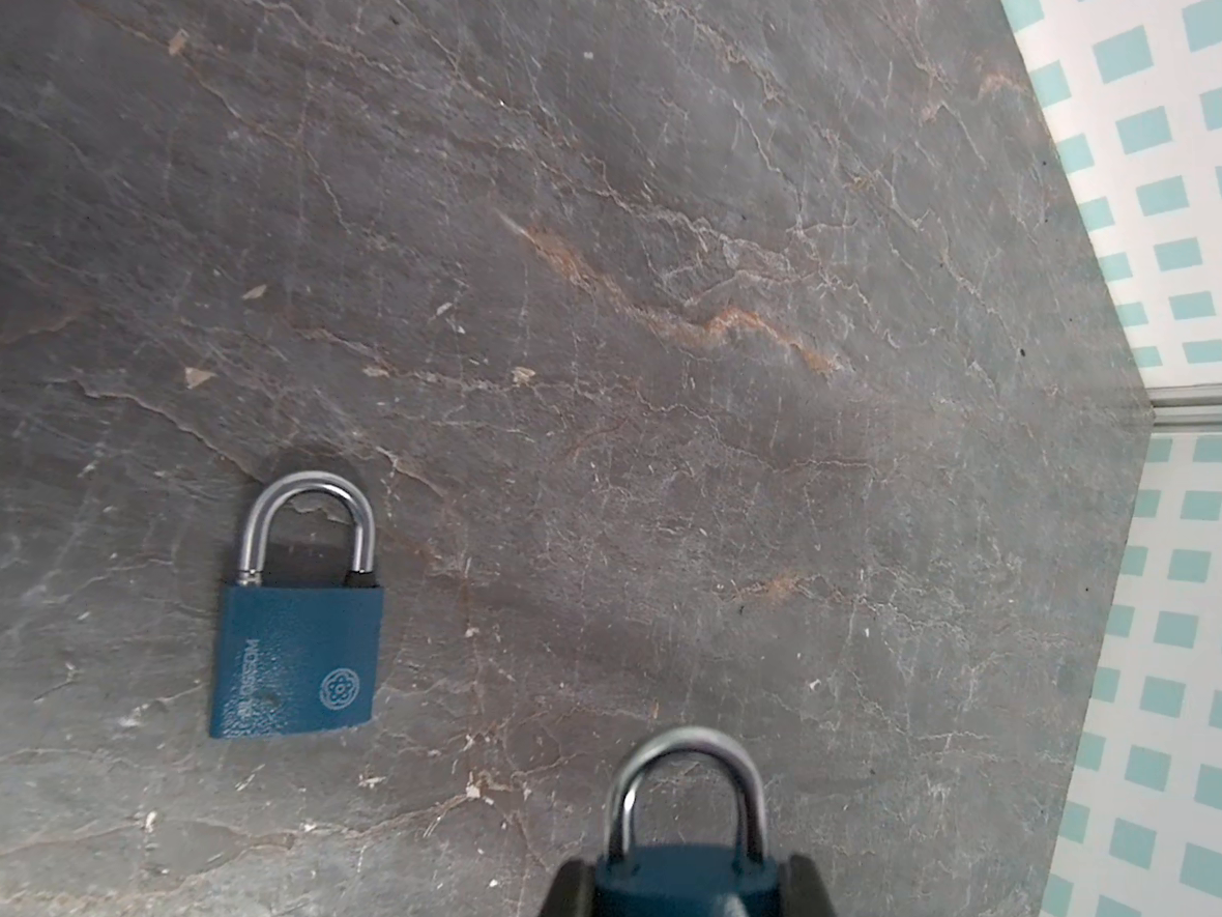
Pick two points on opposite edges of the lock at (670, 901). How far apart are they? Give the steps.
Real size ≈ 2.2 cm
Opposite edges: (594, 901), (779, 901)
Size in pixels = 779 − 594 = 185 px
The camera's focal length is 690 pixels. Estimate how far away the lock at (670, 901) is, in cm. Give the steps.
Depth = focal length × real size / size in pixels = 690 × 2.2 / 185 = 8.2 cm
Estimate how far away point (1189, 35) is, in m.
0.441
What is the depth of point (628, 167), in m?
0.250
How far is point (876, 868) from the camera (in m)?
0.386
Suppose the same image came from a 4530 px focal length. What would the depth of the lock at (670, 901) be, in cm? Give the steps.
Depth = focal length × real size / size in pixels = 4530 × 2.2 / 185 = 53.9 cm
